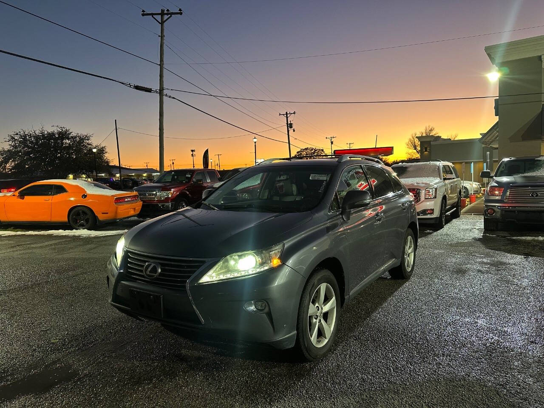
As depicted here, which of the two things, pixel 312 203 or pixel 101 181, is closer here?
pixel 312 203

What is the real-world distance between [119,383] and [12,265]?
512cm

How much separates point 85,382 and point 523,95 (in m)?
26.1

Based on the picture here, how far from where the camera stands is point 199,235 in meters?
3.03

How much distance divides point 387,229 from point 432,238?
484 cm

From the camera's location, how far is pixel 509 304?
4.36m

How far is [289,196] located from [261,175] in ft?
2.52

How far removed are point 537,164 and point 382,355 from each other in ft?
29.2

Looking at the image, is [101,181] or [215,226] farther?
[101,181]

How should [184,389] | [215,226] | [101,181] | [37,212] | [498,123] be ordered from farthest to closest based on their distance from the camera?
[101,181]
[498,123]
[37,212]
[215,226]
[184,389]

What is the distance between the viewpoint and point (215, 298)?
8.75 ft

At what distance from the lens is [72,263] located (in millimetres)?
6691

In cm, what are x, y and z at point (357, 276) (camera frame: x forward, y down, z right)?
(371, 70, 83)

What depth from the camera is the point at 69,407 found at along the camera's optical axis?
248 cm

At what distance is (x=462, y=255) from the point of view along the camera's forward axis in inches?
270

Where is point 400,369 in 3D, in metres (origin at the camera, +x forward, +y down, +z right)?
(2.90, 1.25, 0.97)

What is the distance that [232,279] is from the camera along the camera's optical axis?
106 inches

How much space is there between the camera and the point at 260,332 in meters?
2.68

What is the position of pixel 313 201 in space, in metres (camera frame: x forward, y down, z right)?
(3.59, -0.03, 0.38)

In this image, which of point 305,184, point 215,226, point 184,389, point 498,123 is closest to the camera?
point 184,389

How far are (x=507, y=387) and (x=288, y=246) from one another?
1.79m

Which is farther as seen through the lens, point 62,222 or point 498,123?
point 498,123

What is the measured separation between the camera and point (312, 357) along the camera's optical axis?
2.97 metres
